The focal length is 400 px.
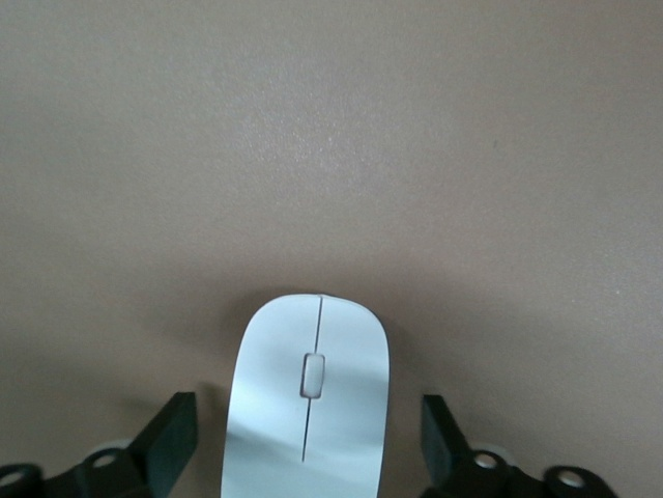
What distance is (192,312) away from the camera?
0.164 m

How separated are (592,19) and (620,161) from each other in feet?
0.183

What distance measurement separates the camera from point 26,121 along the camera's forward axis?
15.7 cm

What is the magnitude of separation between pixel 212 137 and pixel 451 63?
9.8 cm

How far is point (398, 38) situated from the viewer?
0.155 metres

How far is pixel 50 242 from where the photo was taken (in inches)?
6.36

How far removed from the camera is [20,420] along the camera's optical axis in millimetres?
168

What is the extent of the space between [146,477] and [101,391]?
70 mm

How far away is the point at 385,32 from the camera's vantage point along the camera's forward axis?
0.506 ft

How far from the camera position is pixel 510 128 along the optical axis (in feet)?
0.516

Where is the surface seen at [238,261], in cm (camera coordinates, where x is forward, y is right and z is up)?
(16.2, -3.9, -0.3)

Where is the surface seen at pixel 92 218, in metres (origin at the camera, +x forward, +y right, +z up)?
(0.161, -0.098, 0.014)

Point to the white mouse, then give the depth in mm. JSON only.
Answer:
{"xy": [308, 406], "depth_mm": 142}

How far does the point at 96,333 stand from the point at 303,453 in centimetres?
9.8

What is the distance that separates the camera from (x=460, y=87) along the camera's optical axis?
0.512ft
